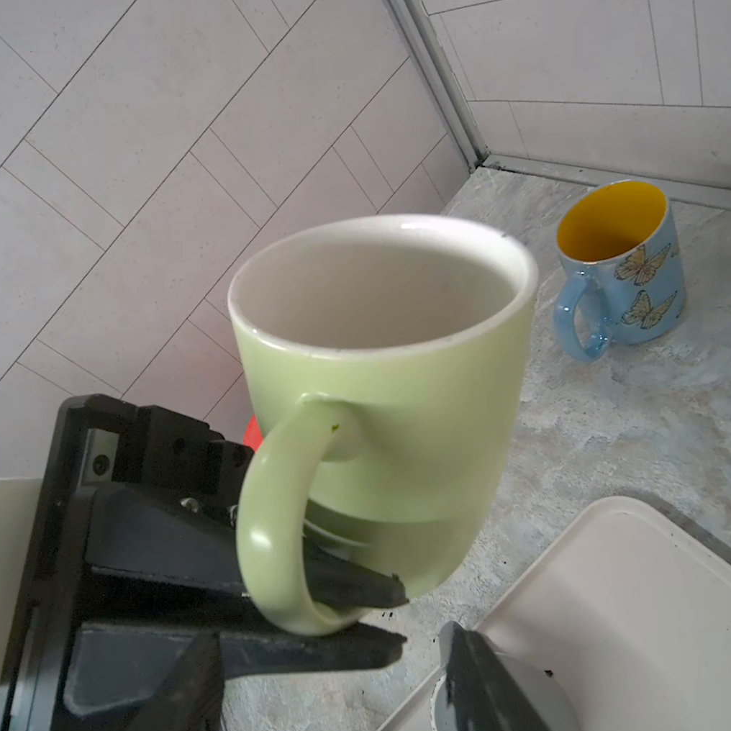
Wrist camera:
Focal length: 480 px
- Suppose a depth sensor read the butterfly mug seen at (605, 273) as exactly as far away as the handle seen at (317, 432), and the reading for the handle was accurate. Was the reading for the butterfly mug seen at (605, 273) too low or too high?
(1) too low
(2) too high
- (1)
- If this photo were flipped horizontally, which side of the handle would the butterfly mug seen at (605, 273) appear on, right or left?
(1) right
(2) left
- (2)
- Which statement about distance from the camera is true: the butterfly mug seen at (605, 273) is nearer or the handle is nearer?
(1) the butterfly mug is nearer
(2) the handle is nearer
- (2)
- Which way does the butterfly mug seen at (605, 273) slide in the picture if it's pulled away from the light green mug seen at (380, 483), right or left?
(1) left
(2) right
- (2)
